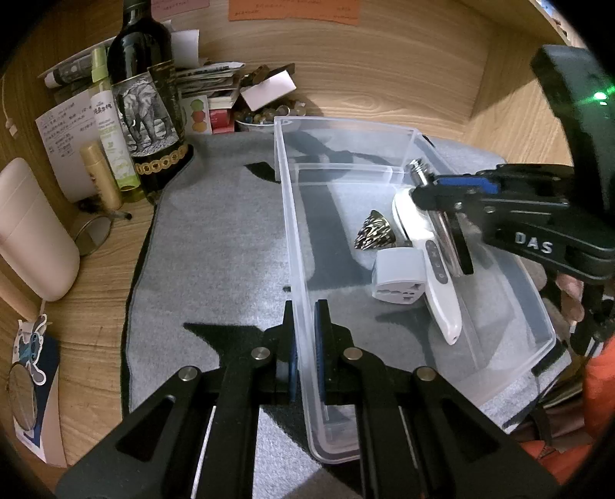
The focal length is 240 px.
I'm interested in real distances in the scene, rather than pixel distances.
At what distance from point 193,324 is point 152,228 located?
0.120 metres

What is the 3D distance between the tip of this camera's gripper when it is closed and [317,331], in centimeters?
3.7

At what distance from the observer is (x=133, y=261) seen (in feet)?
0.636

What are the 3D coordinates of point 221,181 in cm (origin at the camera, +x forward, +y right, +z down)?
(25.3, -9.9, -7.7)

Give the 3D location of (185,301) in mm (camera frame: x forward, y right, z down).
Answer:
(164, -95, 42)

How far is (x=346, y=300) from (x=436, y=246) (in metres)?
0.094

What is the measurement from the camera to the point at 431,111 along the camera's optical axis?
399 millimetres

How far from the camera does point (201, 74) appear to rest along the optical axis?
0.205 m

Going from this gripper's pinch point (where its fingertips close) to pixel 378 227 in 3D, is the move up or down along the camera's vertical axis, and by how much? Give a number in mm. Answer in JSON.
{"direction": "up", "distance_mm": 53}

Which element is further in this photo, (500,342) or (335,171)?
(335,171)

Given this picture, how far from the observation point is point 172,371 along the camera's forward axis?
12.9 centimetres

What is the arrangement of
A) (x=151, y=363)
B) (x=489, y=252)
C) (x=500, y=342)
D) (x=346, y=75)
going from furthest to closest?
(x=346, y=75) > (x=489, y=252) > (x=500, y=342) > (x=151, y=363)

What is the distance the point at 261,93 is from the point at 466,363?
385 millimetres

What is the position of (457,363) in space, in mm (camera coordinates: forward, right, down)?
(143, 119, 91)

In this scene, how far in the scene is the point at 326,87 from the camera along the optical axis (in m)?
0.345

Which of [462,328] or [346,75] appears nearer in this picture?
[462,328]

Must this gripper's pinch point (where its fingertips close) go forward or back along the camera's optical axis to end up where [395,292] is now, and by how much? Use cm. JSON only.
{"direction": "forward", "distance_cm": 2.9}

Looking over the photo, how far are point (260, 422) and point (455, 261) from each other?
198 mm

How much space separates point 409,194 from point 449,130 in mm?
411

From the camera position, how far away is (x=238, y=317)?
0.161 m

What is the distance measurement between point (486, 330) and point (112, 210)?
1.467 feet

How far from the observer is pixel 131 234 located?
8.51 inches

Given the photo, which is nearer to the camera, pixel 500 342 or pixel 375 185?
pixel 500 342

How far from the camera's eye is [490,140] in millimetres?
368

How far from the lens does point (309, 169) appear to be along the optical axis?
9.89 inches

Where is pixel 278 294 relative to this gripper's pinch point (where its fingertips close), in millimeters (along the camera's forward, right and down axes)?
(46, -21, 0)

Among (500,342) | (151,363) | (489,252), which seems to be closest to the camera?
(151,363)
